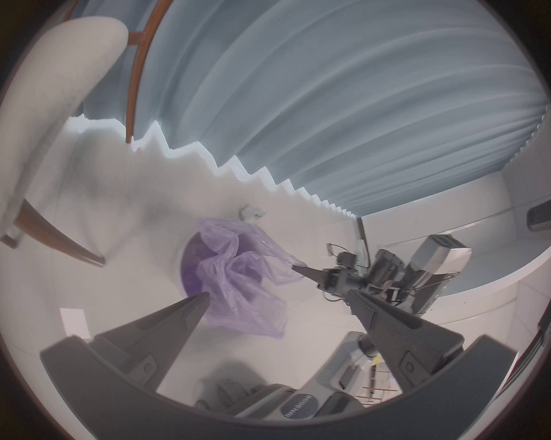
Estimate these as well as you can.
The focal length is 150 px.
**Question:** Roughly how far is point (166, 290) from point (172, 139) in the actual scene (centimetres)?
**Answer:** 51.2 centimetres

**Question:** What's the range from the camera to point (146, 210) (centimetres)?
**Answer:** 39.4 centimetres

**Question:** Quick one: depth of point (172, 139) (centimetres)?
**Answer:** 42.7 centimetres

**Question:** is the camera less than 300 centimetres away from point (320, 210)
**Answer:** Yes

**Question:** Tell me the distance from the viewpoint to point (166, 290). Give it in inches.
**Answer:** 15.0 inches

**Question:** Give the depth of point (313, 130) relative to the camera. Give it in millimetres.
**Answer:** 487 millimetres

